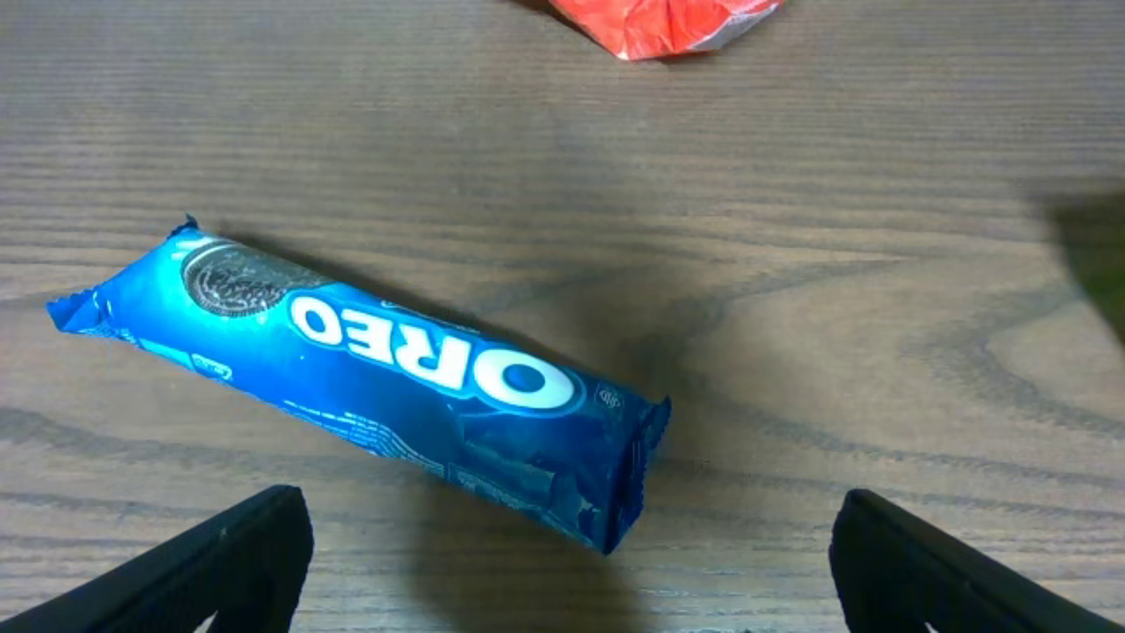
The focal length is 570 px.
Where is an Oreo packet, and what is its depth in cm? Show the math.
Position in the image: (529, 431)
Opposite edges: (127, 268), (643, 480)
Size in pixels = √((643 - 127)² + (480 - 268)²) = 558 px
Real size ≈ 16.9 cm
Depth = focal length · real size / size in pixels = 570 · 16.9 / 558 = 17.3 cm
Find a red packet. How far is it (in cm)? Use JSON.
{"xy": [642, 29], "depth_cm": 23.8}
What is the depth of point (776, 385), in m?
0.200
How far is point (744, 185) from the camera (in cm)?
22.8
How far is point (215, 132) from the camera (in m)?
0.241
